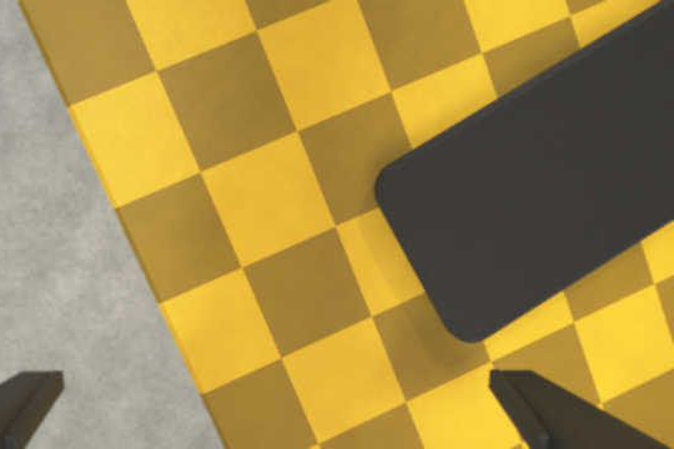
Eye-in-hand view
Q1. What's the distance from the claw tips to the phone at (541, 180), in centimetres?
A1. Around 13.8 centimetres

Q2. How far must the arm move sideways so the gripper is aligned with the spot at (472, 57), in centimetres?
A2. 6.9 centimetres right

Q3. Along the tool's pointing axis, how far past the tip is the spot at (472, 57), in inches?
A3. Around 4.3 inches

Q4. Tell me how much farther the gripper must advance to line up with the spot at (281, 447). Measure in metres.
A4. Around 0.080 metres

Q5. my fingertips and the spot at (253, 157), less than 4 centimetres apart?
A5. No

